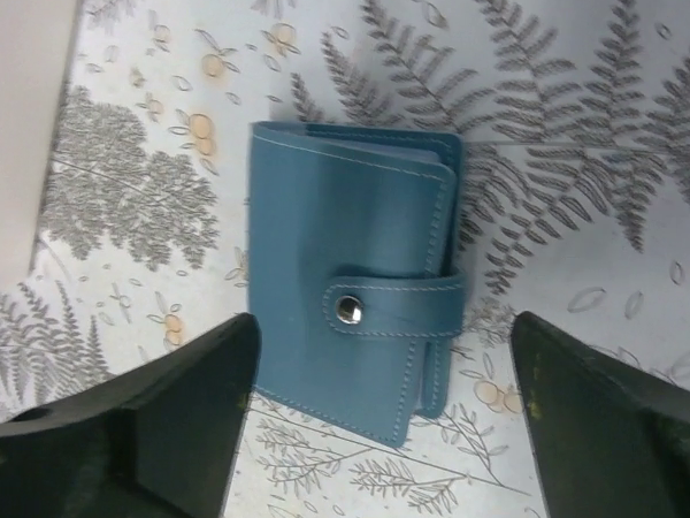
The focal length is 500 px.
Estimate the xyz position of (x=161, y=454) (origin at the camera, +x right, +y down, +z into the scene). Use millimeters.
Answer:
(-33, 35, 92)

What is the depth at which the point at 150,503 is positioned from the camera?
8.7cm

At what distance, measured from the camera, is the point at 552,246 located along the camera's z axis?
0.492 ft

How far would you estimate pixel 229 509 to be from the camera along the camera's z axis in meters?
0.266

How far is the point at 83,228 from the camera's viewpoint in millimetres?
255

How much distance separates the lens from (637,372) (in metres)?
0.092

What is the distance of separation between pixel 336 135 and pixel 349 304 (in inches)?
2.23

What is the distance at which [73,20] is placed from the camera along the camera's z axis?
216mm

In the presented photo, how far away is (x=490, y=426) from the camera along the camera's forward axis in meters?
0.178

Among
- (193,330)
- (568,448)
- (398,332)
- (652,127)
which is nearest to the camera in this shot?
(568,448)

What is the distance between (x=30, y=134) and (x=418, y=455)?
0.219 meters

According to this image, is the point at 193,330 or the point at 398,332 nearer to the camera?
the point at 398,332

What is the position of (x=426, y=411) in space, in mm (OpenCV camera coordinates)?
(30, 56, 180)

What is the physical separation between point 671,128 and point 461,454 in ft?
0.436

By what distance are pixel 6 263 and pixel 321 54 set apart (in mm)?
205

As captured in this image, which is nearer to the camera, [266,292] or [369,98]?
[369,98]

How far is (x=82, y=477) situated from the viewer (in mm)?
69

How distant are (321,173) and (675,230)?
0.106 m

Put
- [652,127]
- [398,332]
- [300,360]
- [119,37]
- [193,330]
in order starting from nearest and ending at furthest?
[652,127] < [398,332] < [300,360] < [119,37] < [193,330]

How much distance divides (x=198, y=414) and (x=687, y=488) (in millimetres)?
89

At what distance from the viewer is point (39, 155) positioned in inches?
9.60

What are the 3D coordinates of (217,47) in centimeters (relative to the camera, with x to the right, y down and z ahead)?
(-4.6, -7.8, 18.8)
